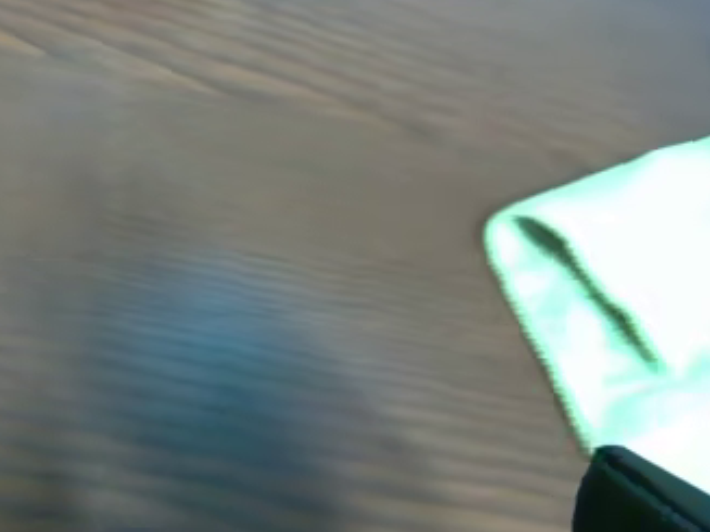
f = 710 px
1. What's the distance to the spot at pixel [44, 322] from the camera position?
Roughly 21.1 centimeters.
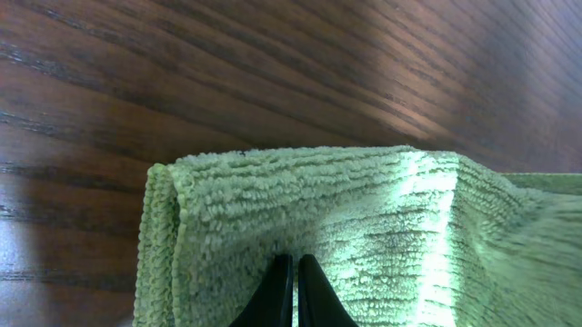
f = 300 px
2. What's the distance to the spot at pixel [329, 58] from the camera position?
Roughly 9.7 centimeters.
